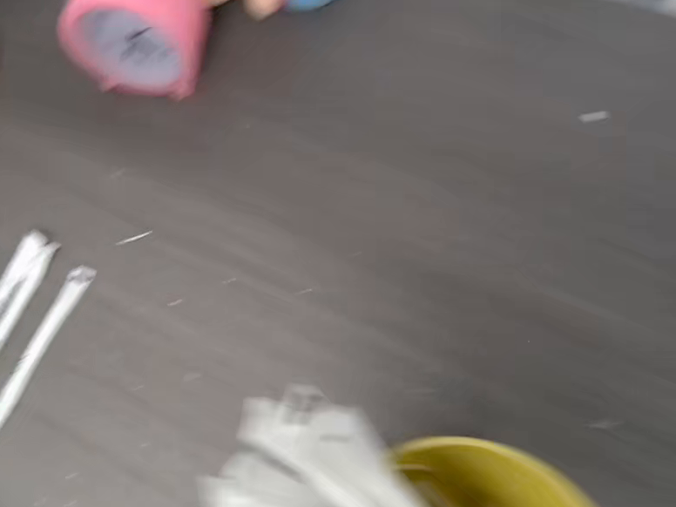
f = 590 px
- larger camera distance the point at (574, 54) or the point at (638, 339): the point at (574, 54)
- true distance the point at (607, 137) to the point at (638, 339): 14.1 cm
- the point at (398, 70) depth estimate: 49.0 cm
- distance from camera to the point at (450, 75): 48.9 cm
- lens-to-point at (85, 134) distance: 46.7 cm
